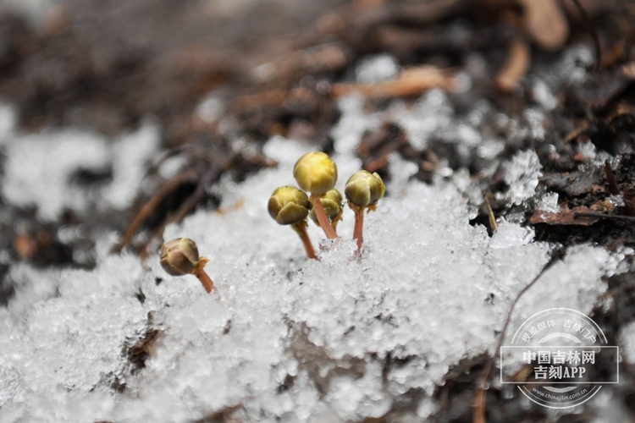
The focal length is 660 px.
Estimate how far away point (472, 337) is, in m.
0.215
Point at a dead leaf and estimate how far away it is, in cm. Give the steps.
Pixel: (563, 216)
Edge pixels: (529, 219), (597, 217)
Size in pixels = √((597 - 529)² + (219 - 217)²) = 68 px
Physical size ≈ 2.3 cm
Distance = focal length · physical size / size in pixels = 660 · 2.3 / 68 = 22.3 cm
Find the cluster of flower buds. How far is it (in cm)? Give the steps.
Pixel: (295, 211)
Edge pixels: (164, 267), (379, 176)
Size in pixels = √((379 - 164)² + (267 - 176)²) = 233 px
Physical size ≈ 7.5 cm
Distance = focal length · physical size / size in pixels = 660 · 7.5 / 233 = 21.2 cm
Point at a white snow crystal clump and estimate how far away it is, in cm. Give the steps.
Pixel: (522, 175)
Edge pixels: (515, 204), (528, 150)
Size in pixels = √((528 - 515)² + (204 - 150)²) = 56 px
Physical size ≈ 2.1 cm
Distance = focal length · physical size / size in pixels = 660 · 2.1 / 56 = 24.8 cm
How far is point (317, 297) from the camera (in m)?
0.224
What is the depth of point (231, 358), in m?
0.223
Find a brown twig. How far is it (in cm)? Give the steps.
Pixel: (153, 206)
Edge pixels: (113, 251), (189, 169)
Size in pixels = √((189 - 113)² + (251 - 169)²) = 112 px
Physical size ≈ 5.1 cm
Distance = focal length · physical size / size in pixels = 660 · 5.1 / 112 = 30.1 cm
